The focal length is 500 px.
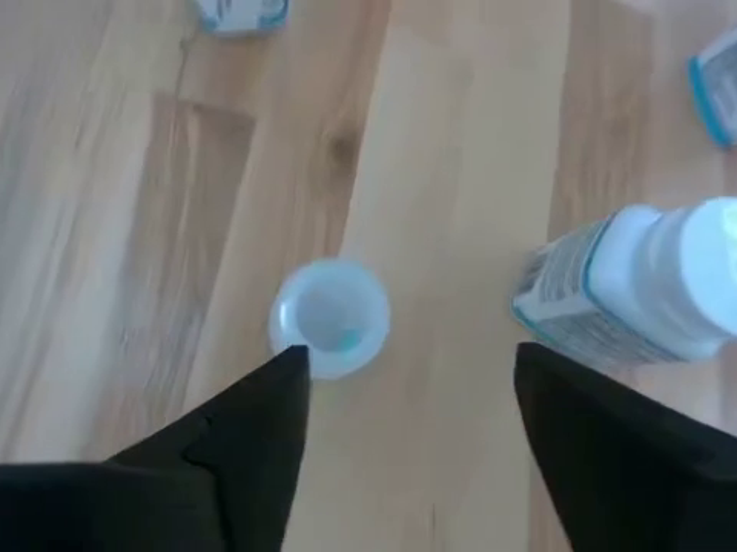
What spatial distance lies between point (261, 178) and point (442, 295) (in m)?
0.09

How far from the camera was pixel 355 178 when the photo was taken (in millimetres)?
207

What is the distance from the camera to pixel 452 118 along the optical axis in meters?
0.22

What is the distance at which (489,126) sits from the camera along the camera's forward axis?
0.23 metres

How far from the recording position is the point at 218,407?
74 millimetres

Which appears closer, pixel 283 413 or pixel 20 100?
pixel 283 413

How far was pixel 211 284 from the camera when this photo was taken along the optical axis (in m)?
0.19

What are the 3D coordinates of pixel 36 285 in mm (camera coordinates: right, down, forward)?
(-118, 4, 175)

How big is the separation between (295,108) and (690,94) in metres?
0.20

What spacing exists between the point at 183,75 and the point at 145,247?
7.2 cm

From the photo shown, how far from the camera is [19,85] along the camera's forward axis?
18.6 centimetres

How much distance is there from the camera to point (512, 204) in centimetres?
22.0

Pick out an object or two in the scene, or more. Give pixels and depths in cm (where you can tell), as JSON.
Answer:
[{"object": "pale-blue bottle", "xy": [329, 319]}, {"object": "label", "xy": [590, 298], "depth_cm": 15.9}]

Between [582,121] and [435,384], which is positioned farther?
[582,121]

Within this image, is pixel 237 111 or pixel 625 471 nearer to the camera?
pixel 625 471

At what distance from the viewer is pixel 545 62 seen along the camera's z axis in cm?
23.7

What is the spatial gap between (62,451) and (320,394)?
9.0 centimetres

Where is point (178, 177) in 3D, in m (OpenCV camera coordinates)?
(-0.073, -0.038, 0.192)
